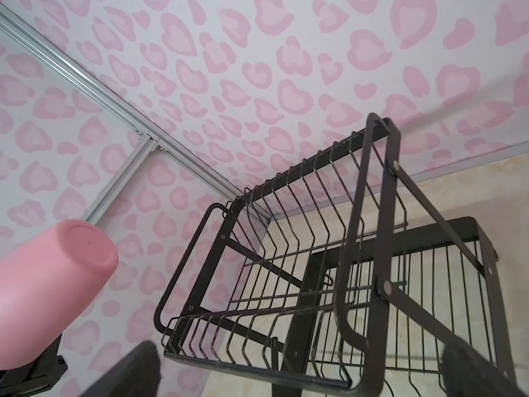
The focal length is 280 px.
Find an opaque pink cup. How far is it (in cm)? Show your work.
Pixel: (4, 318)
Edge pixels: (1, 260), (61, 331)
Apparent size = √((61 - 1)² + (331 - 260)²) = 93 px
Physical size ≈ 7.2 cm
Distance from the camera = focal length × physical size / apparent size = 280 × 7.2 / 93 = 21.7 cm
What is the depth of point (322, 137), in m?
0.58
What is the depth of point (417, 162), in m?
0.55
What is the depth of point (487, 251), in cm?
33.3
